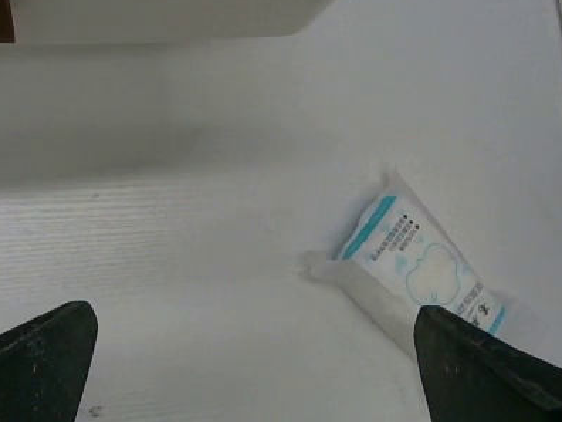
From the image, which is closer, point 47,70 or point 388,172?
point 47,70

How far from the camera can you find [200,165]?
1.208 ft

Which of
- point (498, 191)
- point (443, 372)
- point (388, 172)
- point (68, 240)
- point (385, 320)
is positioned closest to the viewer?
point (443, 372)

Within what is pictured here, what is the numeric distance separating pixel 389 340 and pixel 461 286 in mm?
65

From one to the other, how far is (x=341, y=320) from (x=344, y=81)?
0.174 meters

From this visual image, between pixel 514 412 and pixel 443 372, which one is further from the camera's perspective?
pixel 443 372

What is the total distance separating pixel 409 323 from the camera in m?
0.362

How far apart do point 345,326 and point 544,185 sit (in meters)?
0.220

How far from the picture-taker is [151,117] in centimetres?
36.2

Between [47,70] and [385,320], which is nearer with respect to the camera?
[47,70]

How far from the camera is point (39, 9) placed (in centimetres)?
17.4

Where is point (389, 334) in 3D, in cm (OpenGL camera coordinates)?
(7.7, -8.7, -38.7)

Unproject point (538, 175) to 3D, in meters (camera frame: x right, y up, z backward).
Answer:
(0.216, 0.029, -0.469)

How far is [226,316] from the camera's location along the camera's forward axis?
358 mm

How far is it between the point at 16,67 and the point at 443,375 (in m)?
0.316

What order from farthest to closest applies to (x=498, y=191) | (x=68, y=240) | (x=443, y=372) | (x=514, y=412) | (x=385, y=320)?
(x=498, y=191), (x=385, y=320), (x=68, y=240), (x=443, y=372), (x=514, y=412)

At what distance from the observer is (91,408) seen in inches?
12.62

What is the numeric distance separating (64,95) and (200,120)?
8.6 centimetres

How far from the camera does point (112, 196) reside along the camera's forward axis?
1.133 ft

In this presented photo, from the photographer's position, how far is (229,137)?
0.378 meters

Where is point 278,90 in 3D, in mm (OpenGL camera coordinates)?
(-1, 84, -397)

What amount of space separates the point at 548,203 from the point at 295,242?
233 mm

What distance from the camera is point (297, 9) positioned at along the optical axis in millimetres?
212
